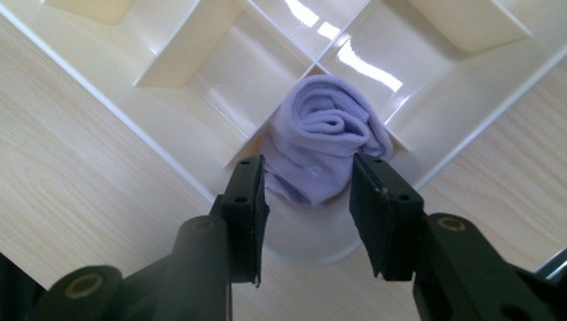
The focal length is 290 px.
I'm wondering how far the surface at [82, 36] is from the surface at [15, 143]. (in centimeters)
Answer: Around 12.7 cm
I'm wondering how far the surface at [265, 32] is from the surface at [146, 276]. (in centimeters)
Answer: Around 14.8 cm
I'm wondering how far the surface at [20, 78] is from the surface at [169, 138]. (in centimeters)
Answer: Around 15.8 cm
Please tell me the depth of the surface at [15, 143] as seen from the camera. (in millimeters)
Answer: Around 204 mm
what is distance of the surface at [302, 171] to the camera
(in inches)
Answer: Around 5.5 in
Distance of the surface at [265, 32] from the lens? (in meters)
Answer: Around 0.169 m
